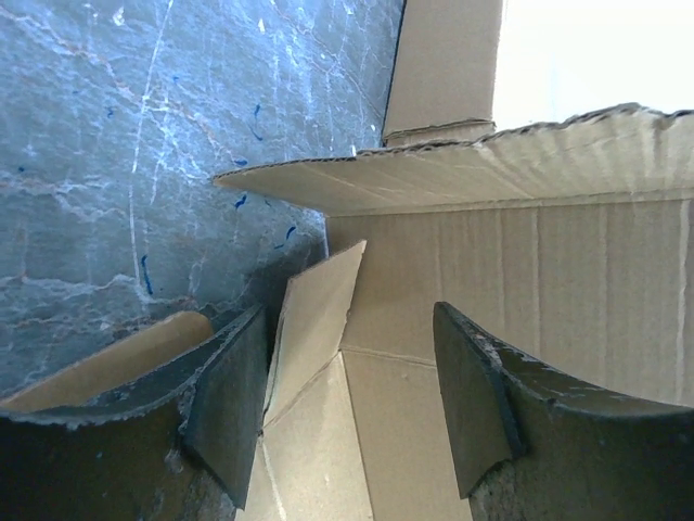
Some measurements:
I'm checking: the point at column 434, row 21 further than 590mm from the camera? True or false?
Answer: false
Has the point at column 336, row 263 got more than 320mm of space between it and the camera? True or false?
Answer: false
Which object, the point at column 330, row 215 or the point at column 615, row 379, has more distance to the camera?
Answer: point at column 330, row 215
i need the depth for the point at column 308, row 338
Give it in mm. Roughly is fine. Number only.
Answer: 153
